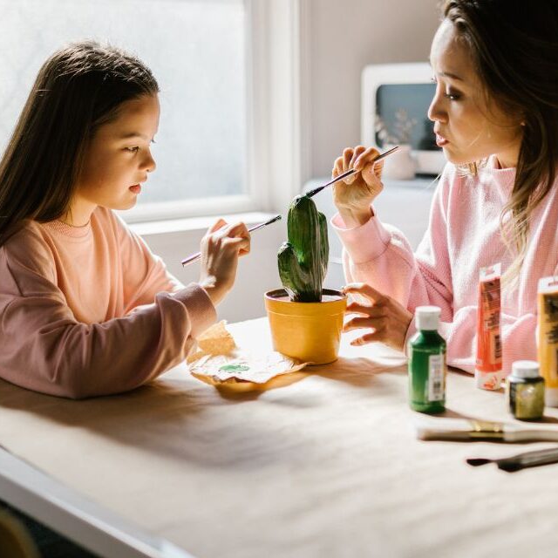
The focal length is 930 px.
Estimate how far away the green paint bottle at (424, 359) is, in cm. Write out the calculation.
Edge pixels: (427, 305), (427, 414)
Real size ≈ 12.7 cm
Apparent size = 414 − 305 = 109 px
Depth = focal length × real size / apparent size = 930 × 12.7 / 109 = 108.4 cm
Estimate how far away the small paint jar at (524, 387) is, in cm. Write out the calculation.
Edge pixels: (525, 360), (527, 420)
Real size ≈ 7.0 cm
Apparent size = √((527 − 525)² + (420 − 360)²) = 60 px
Depth = focal length × real size / apparent size = 930 × 7.0 / 60 = 108.5 cm
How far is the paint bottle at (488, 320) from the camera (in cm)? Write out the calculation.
Edge pixels: (488, 266), (488, 390)
Real size ≈ 15.8 cm
Apparent size = 390 − 266 = 124 px
Depth = focal length × real size / apparent size = 930 × 15.8 / 124 = 118.5 cm
